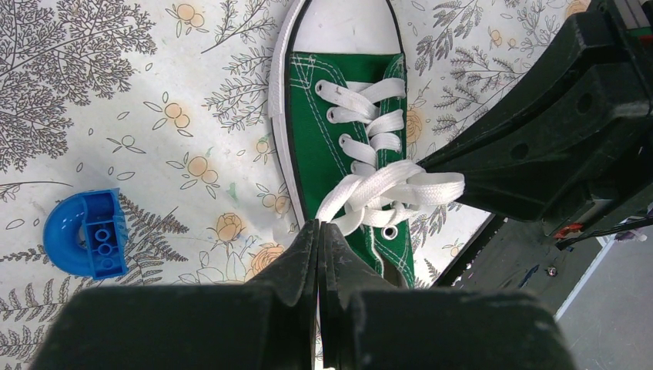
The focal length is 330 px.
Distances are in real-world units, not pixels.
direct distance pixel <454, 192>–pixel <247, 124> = 5.4 inches
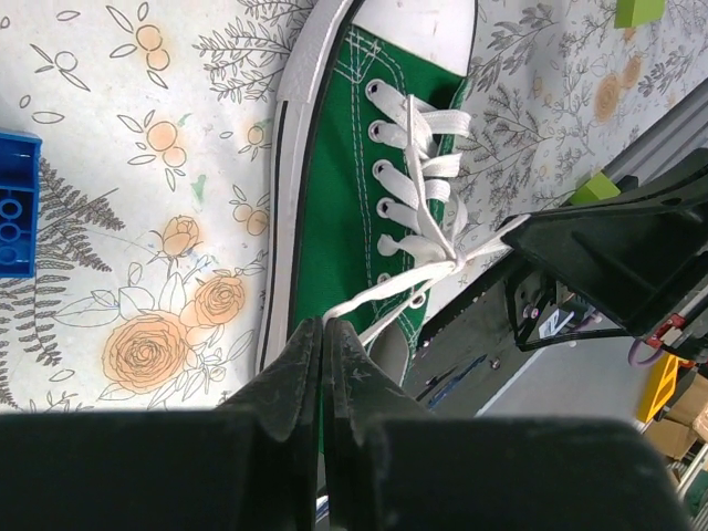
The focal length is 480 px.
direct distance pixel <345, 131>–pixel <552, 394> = 17.3 inches
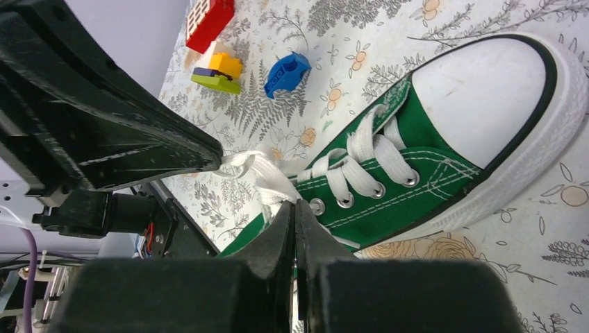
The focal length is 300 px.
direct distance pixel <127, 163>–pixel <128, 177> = 0.4 inches
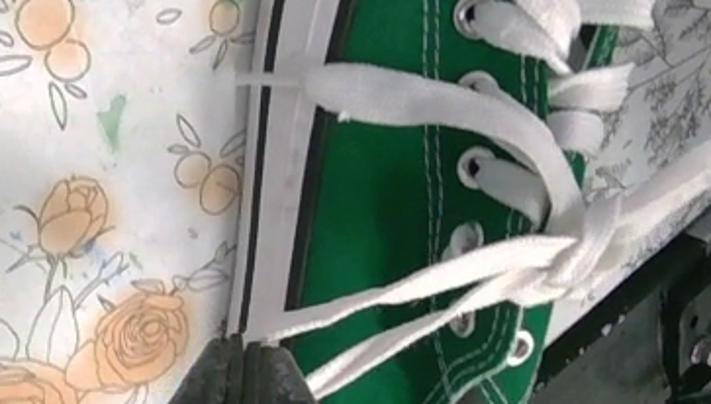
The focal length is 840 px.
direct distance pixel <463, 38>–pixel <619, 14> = 1.4 inches
